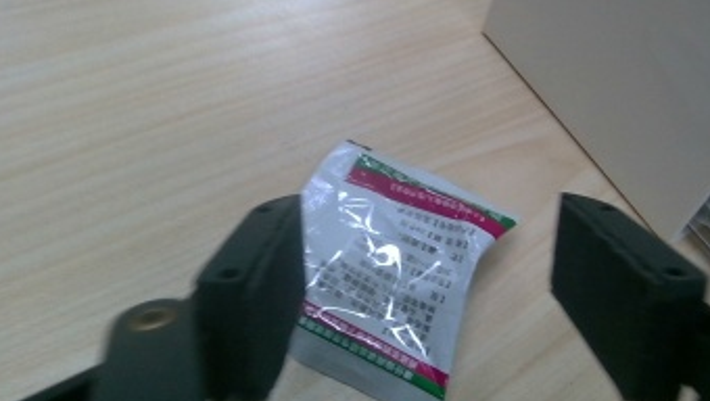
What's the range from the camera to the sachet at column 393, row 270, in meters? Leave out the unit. 0.140
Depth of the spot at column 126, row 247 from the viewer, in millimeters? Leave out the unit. 149
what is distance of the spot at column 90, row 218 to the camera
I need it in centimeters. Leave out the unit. 15.3
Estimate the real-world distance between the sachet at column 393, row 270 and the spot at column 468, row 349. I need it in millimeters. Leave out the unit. 35
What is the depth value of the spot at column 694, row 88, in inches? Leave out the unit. 5.1
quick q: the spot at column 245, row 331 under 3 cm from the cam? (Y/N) N
